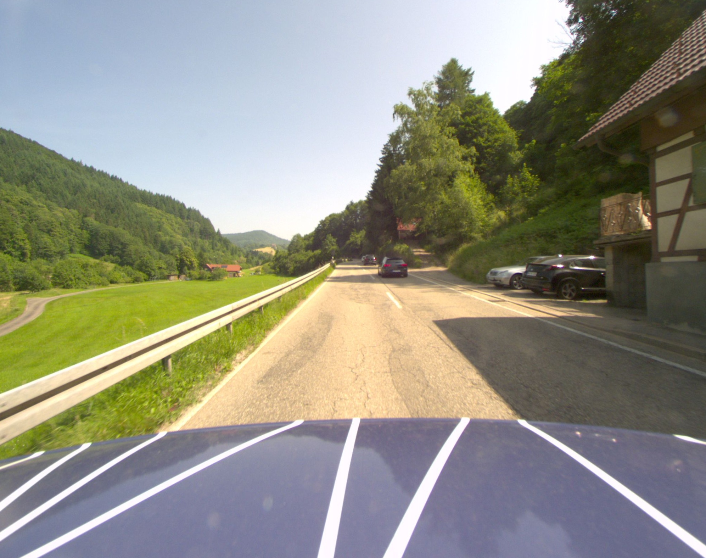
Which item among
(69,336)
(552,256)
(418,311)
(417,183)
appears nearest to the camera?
(418,311)

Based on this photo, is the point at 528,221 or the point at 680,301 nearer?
the point at 680,301

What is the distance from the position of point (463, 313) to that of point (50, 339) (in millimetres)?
51830

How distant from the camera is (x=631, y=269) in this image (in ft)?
31.6

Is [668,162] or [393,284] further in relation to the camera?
[393,284]

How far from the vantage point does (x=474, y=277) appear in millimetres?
18757

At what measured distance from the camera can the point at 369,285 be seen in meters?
18.5

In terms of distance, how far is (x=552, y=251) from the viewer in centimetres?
1584

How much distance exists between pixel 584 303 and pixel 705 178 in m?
7.04

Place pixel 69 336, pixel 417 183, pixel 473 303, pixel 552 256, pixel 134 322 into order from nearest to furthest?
1. pixel 473 303
2. pixel 552 256
3. pixel 417 183
4. pixel 69 336
5. pixel 134 322

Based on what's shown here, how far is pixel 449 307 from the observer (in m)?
10.7

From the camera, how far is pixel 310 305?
11.5 m

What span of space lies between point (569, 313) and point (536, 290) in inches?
70.7

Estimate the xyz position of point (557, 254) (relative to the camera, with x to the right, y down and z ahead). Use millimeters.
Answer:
(10166, -1255, 15799)

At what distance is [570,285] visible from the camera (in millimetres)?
10349

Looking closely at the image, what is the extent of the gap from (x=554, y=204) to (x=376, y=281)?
21802mm

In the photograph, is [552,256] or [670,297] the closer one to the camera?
[670,297]

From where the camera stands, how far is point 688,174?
5519 millimetres

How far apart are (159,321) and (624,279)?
2244 inches

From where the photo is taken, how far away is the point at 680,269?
575 cm

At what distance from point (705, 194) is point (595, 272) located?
5981mm

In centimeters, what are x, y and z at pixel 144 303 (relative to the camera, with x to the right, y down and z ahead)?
(-4522, 513, 7134)

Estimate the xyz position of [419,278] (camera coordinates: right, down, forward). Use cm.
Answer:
(505, -11, 2401)
